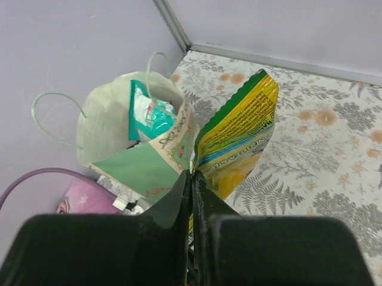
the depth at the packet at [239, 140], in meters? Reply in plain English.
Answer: About 0.135 metres.
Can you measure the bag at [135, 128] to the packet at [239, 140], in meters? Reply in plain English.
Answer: Looks like 0.378 metres.
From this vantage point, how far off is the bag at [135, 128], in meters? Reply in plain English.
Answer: Roughly 0.482 metres.
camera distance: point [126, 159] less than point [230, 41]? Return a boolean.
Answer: true
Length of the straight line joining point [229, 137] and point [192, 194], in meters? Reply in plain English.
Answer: They're about 0.044 metres apart.
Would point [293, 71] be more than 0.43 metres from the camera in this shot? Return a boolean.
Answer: true
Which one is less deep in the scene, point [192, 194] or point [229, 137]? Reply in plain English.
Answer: Going with point [192, 194].
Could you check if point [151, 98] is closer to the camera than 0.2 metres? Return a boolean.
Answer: false
